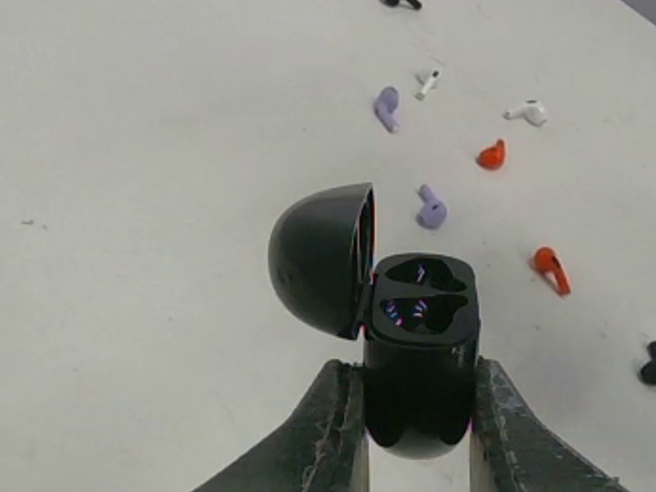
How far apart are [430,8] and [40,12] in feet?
0.959

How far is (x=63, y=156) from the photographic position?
0.408 metres

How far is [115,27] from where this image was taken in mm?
491

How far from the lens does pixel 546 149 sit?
1.720 feet

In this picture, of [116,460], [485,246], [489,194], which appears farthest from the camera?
[489,194]

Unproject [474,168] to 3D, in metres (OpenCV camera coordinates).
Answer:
(0.097, -0.051, 0.488)

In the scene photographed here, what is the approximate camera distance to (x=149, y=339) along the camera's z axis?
0.347 meters

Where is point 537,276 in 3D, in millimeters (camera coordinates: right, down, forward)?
(125, 18, 434)

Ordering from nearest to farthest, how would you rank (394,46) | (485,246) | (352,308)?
(352,308), (485,246), (394,46)

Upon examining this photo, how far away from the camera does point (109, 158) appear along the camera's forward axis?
0.415 metres

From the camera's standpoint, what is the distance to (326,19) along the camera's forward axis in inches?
22.01

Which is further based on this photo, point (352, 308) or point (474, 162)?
point (474, 162)

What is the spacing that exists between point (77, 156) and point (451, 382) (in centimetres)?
33.2

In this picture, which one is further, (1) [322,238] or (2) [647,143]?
(2) [647,143]

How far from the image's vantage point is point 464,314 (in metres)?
0.123

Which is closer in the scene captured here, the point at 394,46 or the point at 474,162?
the point at 474,162

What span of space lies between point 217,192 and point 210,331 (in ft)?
0.300

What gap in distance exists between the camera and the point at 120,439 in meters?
0.311

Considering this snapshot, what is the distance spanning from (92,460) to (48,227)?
12.5 centimetres

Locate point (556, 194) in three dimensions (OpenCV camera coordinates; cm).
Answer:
(15.4, -3.5, 49.1)

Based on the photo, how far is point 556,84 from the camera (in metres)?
0.588

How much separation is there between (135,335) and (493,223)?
0.737 feet
